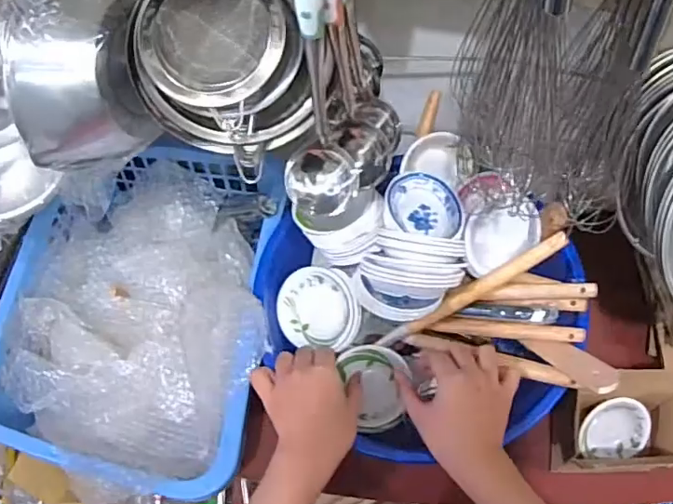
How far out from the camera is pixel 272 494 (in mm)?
453

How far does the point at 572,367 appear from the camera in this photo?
1.657ft

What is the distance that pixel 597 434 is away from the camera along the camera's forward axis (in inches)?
23.57

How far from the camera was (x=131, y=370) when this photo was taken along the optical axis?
60.0 centimetres

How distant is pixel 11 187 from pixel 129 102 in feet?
0.56

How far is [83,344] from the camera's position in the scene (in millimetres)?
607

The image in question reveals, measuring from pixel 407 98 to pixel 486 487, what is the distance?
42.2cm

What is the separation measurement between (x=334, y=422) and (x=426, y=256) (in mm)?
182

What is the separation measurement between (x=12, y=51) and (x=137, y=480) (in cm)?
39.4

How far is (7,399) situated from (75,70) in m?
0.39

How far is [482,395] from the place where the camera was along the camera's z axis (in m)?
0.47

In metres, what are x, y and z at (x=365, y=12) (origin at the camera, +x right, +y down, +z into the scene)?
(0.027, -0.236, 0.532)

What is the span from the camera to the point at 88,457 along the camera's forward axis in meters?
0.50

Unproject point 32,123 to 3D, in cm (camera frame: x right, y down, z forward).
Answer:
(-24.7, -9.3, 40.8)

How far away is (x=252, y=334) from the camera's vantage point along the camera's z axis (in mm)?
556

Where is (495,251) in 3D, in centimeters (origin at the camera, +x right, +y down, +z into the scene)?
(16.0, 0.2, 56.7)

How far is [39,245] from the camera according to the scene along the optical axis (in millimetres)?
649
